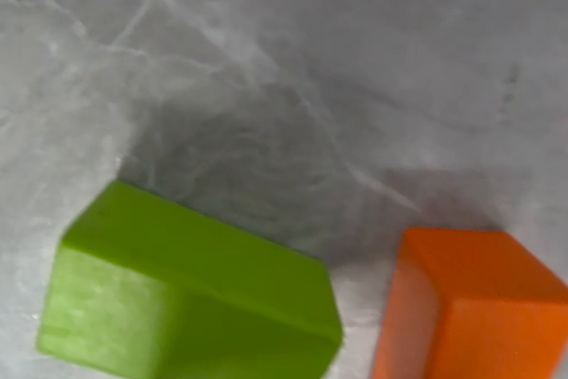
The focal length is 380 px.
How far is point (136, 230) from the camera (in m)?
0.09
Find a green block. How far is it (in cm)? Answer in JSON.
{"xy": [185, 305], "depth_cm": 7.9}
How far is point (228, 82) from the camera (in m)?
0.09
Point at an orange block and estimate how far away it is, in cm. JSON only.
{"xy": [480, 317], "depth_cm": 8.0}
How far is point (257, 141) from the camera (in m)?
0.10
